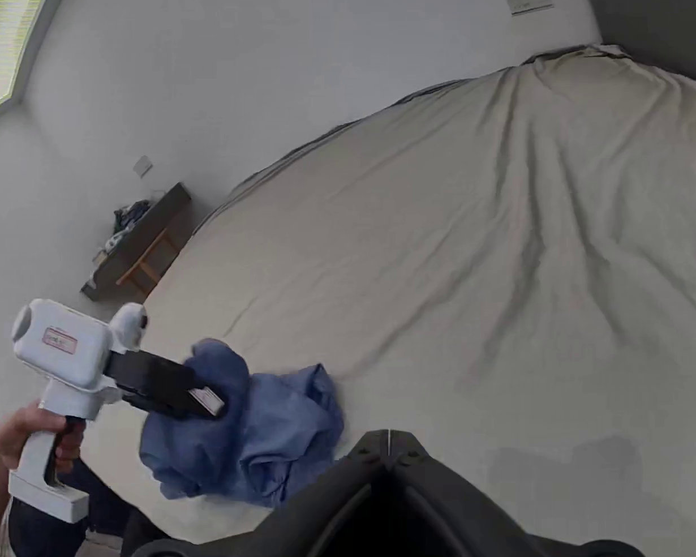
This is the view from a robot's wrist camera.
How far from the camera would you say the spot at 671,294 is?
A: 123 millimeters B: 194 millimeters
B: 194 millimeters
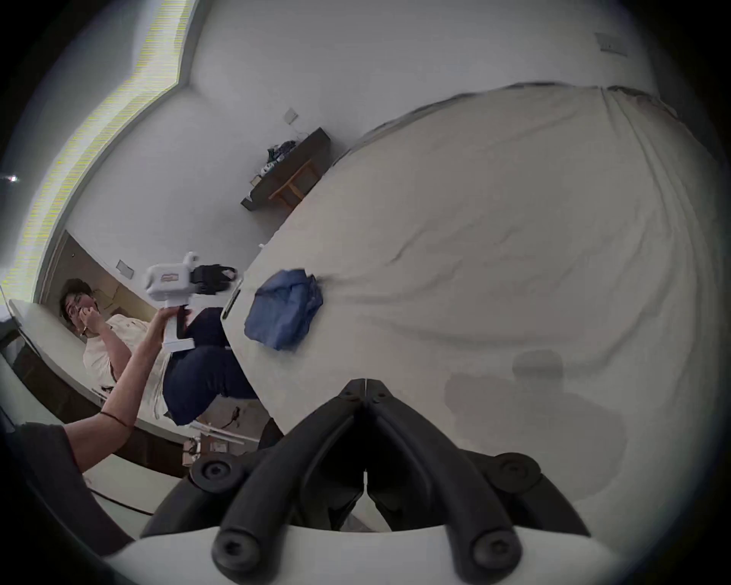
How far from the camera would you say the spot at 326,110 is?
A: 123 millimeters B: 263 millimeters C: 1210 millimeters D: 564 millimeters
C: 1210 millimeters
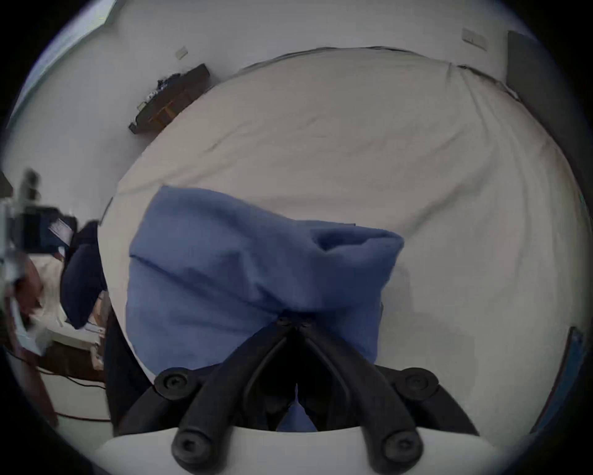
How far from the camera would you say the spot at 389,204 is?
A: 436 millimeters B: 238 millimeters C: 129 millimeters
C: 129 millimeters
